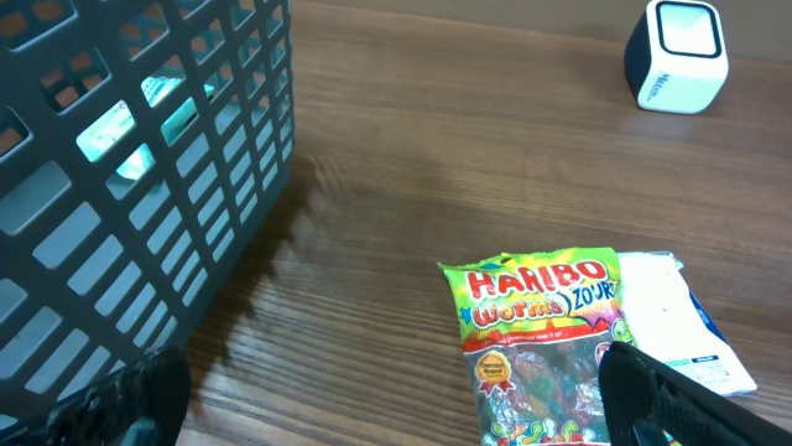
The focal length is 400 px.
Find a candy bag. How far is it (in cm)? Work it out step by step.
Position in the image: (542, 323)
Edges: (466, 363), (631, 337)
Span in the image = sqrt((631 - 466)^2 + (363 - 337)^2) = 167 px
Actual span ≈ 11.5 cm
Distance = focal length * actual span / span in the image = 400 * 11.5 / 167 = 27.5 cm
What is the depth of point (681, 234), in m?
0.38
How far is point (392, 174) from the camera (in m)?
0.42
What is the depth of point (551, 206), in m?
0.40
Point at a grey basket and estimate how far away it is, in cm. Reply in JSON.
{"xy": [76, 53], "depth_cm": 13.3}
